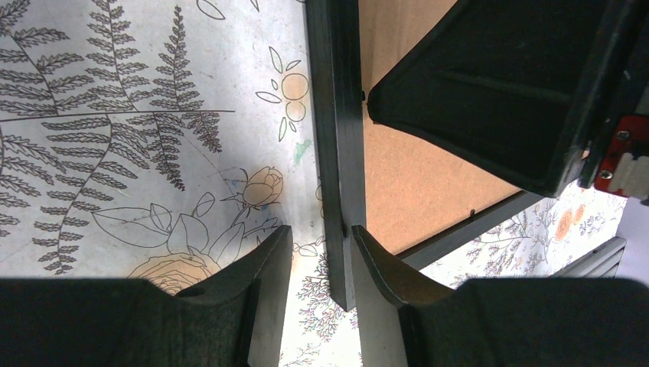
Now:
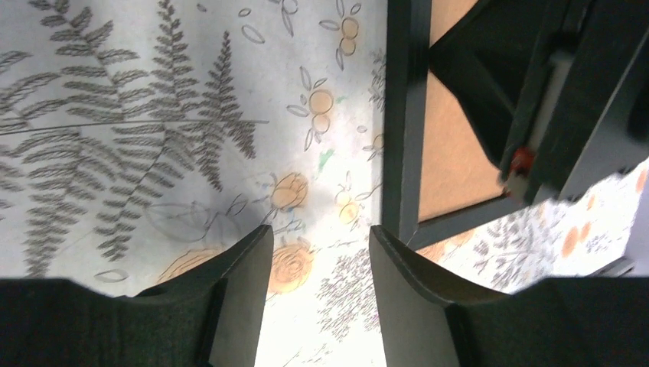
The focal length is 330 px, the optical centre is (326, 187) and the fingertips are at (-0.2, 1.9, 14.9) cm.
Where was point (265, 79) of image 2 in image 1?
[228, 62]
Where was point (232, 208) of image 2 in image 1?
[198, 208]
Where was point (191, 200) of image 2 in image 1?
[149, 202]
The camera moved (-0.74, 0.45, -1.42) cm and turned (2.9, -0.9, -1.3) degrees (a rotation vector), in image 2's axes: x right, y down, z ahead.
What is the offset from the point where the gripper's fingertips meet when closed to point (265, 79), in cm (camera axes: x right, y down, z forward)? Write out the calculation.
In image 1: (228, 62)
Lens distortion: small
With the camera's turn undone = (228, 62) rotated by (-2.9, 0.9, 1.3) degrees = (238, 79)
Shift in x = 238 − 265 = -27 px
Pixels from centre = 238 − 326 = -88 px
Depth = (focal length × move right − pixels from centre × move ahead) / shift = (330 × (-0.74) − (-88) × (-1.42)) / (-27) = (-244.2 − 124.96) / (-27) = -369.16 / (-27) = 13.7 cm
Right of the camera = (x − centre x) × depth / focal length = (265 − 326) × 13.7 / 330 = -2.5 cm
Down from the camera = (y − centre y) × depth / focal length = (79 − 187) × 13.7 / 330 = -4.5 cm
Offset = (right, down, depth) − fingertips = (-2.5, -4.5, 13.7) − (-0.2, 1.9, 14.9) = (-2.3, -6.4, -1.2) cm
Between the fingers? no
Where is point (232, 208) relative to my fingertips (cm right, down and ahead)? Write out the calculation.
In image 1: (198, 208)
Lens distortion: small
With the camera's turn undone = (198, 208) rotated by (-2.9, 0.9, 1.3) degrees = (203, 222)
Shift in x = 203 − 232 = -29 px
Pixels from centre = 203 − 326 = -123 px
Depth = (focal length × move right − pixels from centre × move ahead) / shift = (330 × (-0.74) − (-123) × (-1.42)) / (-29) = (-244.2 − 174.66) / (-29) = -418.86 / (-29) = 14.4 cm
Right of the camera = (x − centre x) × depth / focal length = (232 − 326) × 14.4 / 330 = -4.1 cm
Down from the camera = (y − centre y) × depth / focal length = (208 − 187) × 14.4 / 330 = 0.9 cm
Offset = (right, down, depth) − fingertips = (-4.1, 0.9, 14.4) − (-0.2, 1.9, 14.9) = (-3.9, -1.0, -0.5) cm
Between the fingers? maybe
